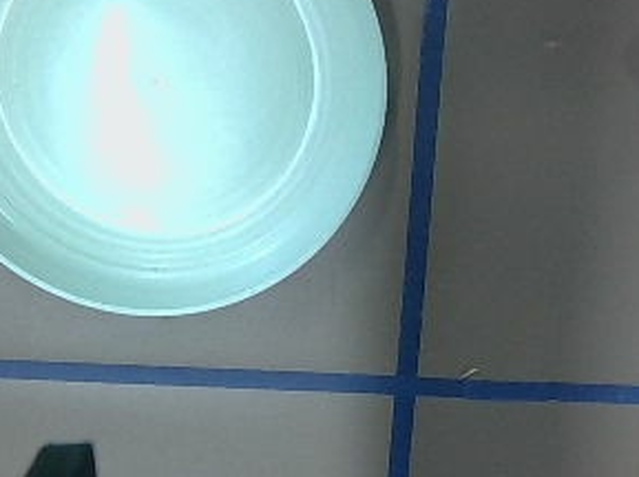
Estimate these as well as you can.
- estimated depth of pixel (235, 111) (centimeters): 44.2
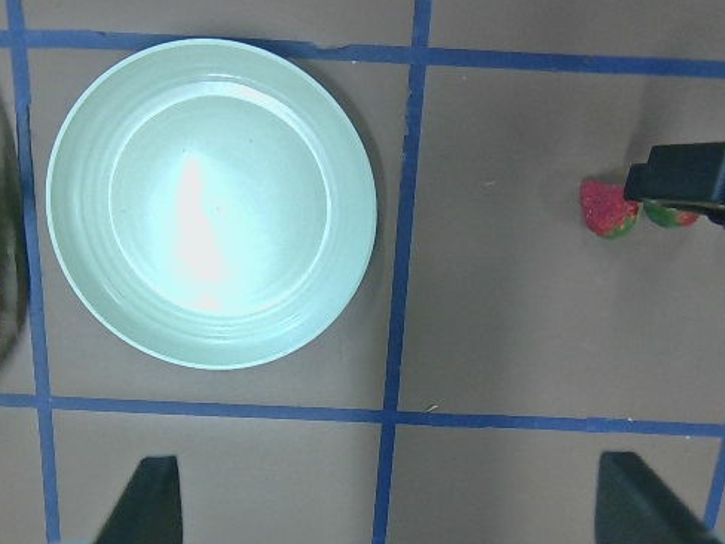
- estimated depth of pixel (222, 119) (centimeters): 41.8
